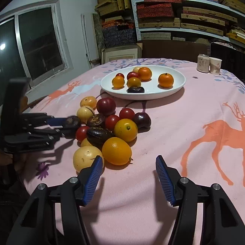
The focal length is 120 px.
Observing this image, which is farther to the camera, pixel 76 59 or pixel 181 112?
pixel 76 59

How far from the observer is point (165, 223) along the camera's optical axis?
7.9 centimetres

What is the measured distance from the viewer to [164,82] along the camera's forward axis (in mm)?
286

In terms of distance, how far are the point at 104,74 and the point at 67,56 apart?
116.9 cm

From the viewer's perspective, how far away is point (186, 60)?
1087mm

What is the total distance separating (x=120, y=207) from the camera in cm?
10.3

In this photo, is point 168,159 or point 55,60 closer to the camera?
point 168,159

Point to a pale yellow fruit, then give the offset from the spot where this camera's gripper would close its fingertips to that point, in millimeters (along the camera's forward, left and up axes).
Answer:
(85, 156), offset (7, 55, 2)

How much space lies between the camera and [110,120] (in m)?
0.20

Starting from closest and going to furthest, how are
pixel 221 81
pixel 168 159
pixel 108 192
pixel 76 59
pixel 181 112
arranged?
1. pixel 108 192
2. pixel 168 159
3. pixel 181 112
4. pixel 221 81
5. pixel 76 59

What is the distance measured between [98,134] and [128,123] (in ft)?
0.15

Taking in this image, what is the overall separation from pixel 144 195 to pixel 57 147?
17.8 cm

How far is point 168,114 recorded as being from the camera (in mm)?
222

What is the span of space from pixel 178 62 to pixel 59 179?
0.74m

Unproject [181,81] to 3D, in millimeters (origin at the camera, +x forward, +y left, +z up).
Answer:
(288, -168, 121)

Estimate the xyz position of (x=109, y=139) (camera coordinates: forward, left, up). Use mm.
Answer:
(155, 17, -23)

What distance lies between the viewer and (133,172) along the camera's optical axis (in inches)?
5.48

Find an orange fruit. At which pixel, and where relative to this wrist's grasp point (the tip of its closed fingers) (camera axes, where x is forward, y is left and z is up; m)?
(116, 150), offset (0.017, 0.017, 0.007)

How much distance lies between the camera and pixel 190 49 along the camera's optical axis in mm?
982
